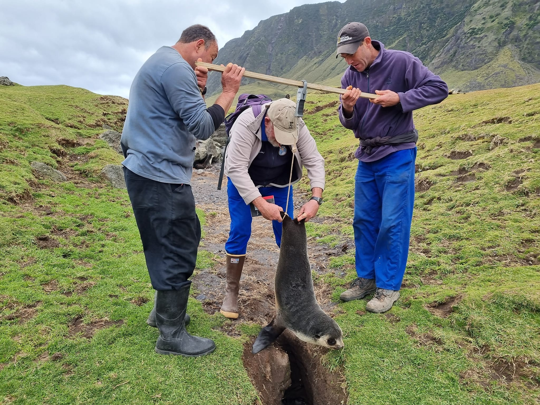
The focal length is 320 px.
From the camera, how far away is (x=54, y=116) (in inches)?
780

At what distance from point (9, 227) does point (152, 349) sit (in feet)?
16.8

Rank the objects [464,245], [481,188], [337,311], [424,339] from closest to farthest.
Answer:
[424,339]
[337,311]
[464,245]
[481,188]

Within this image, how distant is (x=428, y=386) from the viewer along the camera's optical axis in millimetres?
3398

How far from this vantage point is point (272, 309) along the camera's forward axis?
5387 millimetres

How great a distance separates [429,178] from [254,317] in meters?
7.12

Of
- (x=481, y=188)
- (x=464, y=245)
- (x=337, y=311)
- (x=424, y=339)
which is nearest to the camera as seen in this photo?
(x=424, y=339)

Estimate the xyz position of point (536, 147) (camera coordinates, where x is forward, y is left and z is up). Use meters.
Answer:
(8.60, -7.27, 1.50)

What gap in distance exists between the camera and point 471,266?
17.0ft

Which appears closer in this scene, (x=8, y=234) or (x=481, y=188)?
(x=8, y=234)

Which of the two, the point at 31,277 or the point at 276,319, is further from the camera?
the point at 31,277

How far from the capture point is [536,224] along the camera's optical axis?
574 cm

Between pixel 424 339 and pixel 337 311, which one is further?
pixel 337 311

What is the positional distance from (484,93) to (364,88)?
17.9 meters

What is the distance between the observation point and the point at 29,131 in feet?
48.3

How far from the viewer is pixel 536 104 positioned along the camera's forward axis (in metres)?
11.4

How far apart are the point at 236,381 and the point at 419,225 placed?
5537 mm

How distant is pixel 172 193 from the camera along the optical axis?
11.1ft

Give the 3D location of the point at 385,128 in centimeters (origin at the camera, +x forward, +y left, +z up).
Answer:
(459, -167, 107)

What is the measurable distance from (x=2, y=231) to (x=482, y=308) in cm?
862

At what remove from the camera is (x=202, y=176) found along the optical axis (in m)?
19.2

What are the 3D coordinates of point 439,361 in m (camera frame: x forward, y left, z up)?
(3.63, -1.95, -1.82)

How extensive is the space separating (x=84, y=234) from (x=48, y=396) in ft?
17.1
